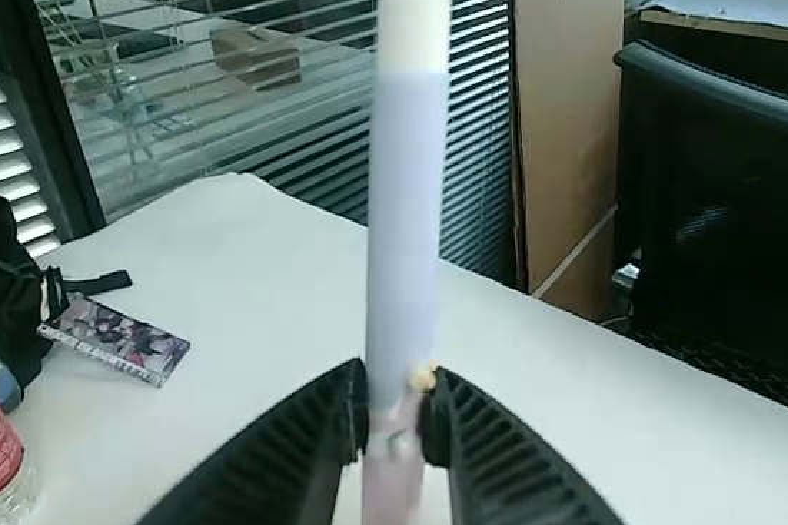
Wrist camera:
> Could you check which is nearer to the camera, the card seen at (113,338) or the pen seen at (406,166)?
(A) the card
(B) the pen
B
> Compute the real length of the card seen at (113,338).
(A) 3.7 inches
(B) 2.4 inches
A
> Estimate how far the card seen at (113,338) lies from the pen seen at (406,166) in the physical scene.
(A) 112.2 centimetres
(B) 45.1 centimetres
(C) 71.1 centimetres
B
